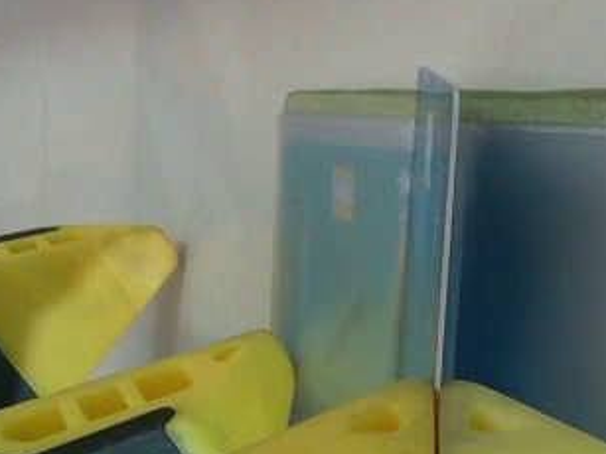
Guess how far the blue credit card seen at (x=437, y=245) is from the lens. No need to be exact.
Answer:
Approximately 13 centimetres.
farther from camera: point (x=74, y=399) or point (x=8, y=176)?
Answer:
I'd go with point (x=8, y=176).
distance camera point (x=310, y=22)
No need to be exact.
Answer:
19 centimetres, roughly.
